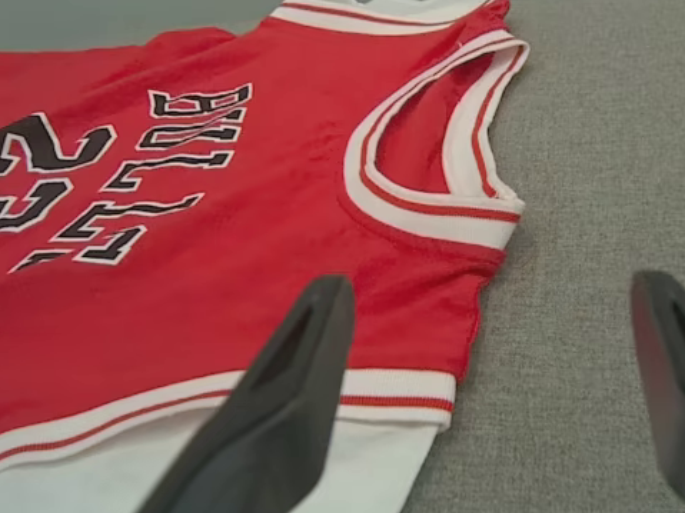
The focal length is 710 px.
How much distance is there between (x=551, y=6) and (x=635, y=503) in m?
0.312

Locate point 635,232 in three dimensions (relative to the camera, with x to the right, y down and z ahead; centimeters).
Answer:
(10.5, -0.9, 24.2)

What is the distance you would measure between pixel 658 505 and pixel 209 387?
0.138 metres

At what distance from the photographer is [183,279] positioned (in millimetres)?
284

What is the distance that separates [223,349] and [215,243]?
0.059 metres

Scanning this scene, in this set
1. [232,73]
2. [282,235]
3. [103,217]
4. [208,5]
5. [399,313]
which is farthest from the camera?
[208,5]

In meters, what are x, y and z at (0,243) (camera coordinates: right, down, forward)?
(-0.150, -0.006, 0.343)

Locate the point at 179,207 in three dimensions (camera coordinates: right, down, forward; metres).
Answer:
(-0.069, -0.021, 0.322)

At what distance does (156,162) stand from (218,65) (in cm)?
9.3

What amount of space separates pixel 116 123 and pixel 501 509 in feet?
0.990

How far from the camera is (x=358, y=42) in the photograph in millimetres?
400

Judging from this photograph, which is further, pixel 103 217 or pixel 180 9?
pixel 180 9

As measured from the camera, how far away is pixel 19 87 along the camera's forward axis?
18.68 inches

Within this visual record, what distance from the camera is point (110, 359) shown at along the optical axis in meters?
0.261

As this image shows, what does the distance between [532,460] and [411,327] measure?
58 mm

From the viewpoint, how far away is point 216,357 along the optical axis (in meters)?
0.246

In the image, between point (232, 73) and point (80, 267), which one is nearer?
point (80, 267)

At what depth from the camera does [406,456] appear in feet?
0.672

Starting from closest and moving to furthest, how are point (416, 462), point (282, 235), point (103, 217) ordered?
1. point (416, 462)
2. point (282, 235)
3. point (103, 217)

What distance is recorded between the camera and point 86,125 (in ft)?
1.340

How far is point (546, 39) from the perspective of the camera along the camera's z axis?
0.368 m

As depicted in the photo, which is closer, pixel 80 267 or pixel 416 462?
pixel 416 462

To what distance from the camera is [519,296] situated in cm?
23.6
